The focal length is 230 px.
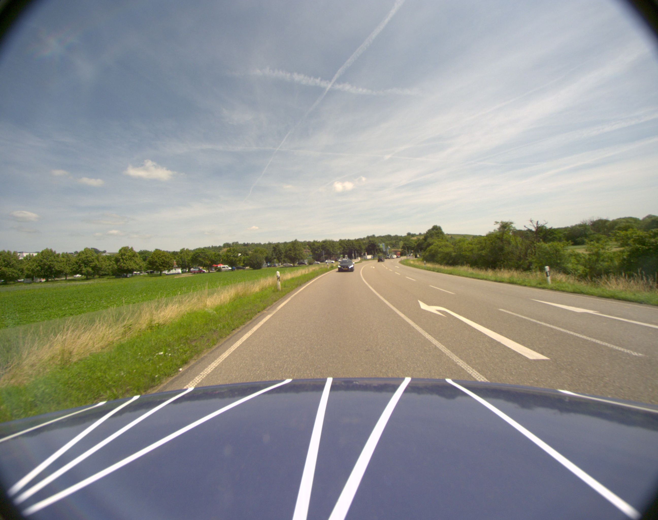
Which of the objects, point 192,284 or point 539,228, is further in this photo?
point 192,284

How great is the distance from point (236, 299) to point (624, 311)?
1244cm

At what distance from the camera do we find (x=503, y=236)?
2528 cm

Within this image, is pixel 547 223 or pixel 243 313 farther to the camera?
pixel 547 223

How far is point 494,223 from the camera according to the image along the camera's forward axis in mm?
26878

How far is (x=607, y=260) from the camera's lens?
13.0 m

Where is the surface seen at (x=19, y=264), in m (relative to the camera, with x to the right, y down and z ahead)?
(-107.23, 0.60, 79.62)

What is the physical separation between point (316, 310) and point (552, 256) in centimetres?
2002

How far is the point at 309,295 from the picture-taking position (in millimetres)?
10671

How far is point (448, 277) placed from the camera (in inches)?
713

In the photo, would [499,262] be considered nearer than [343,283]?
No

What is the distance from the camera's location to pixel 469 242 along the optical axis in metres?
35.4

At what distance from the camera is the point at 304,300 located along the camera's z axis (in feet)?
31.1

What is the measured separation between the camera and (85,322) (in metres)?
10.9

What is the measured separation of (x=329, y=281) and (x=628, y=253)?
54.8 ft

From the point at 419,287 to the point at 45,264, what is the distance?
122 meters

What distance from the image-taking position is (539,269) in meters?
18.2

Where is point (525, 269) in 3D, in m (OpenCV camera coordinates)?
(18.79, 0.69, 22.29)

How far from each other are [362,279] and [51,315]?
20625 mm

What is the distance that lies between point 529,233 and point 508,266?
362 centimetres

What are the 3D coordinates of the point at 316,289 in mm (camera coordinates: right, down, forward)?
(-758, 1483, 12920)

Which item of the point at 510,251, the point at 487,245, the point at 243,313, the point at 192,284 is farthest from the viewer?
the point at 192,284

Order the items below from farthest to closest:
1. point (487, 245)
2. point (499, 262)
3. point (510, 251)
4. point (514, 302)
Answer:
point (487, 245)
point (499, 262)
point (510, 251)
point (514, 302)
